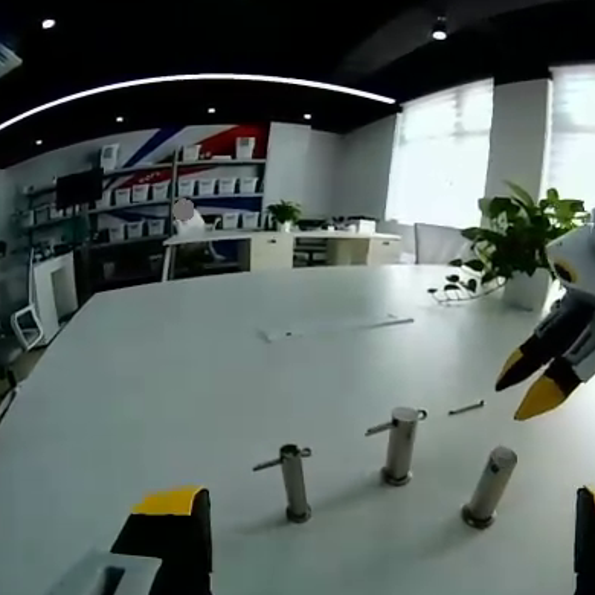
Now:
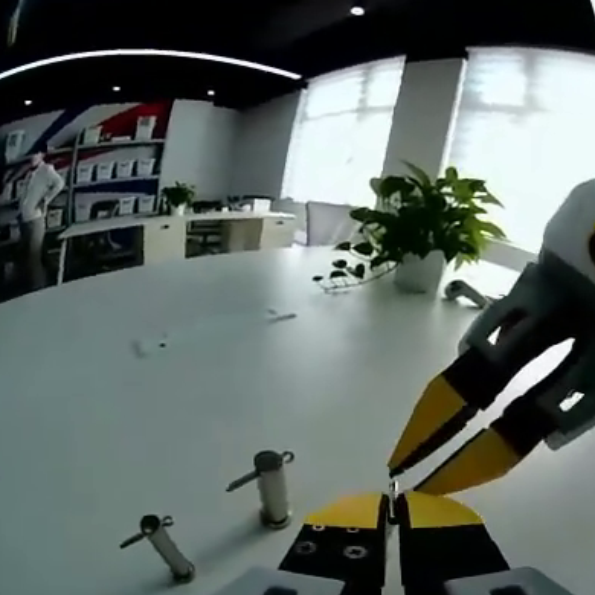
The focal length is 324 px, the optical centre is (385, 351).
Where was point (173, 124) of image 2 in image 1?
[272, 145]
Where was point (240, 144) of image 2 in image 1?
[341, 166]
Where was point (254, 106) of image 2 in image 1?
[352, 130]
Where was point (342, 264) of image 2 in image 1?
[455, 279]
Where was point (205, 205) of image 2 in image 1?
[310, 223]
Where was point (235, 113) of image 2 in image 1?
[334, 137]
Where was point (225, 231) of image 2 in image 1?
[331, 248]
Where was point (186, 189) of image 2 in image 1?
[292, 207]
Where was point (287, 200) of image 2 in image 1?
[392, 222]
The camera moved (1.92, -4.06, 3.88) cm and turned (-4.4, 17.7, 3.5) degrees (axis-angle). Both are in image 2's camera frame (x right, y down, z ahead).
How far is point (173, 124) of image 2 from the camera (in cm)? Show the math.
In image 1: (272, 145)
Lens distortion: too large to triangulate
Depth ≈ 323.7 cm
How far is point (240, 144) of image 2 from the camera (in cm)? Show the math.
In image 1: (341, 166)
Lens distortion: too large to triangulate
Depth ≈ 433.2 cm
